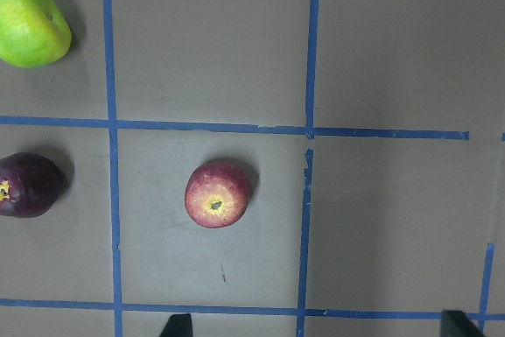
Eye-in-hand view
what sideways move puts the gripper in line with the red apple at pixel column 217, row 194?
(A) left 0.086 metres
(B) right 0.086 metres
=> A
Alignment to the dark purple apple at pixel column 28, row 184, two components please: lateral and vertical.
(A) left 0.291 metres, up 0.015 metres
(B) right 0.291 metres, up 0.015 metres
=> A
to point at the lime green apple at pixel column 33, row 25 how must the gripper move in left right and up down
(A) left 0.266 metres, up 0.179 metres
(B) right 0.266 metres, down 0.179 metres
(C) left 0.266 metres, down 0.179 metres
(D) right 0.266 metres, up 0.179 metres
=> A
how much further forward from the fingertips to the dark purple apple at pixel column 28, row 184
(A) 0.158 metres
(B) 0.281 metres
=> B
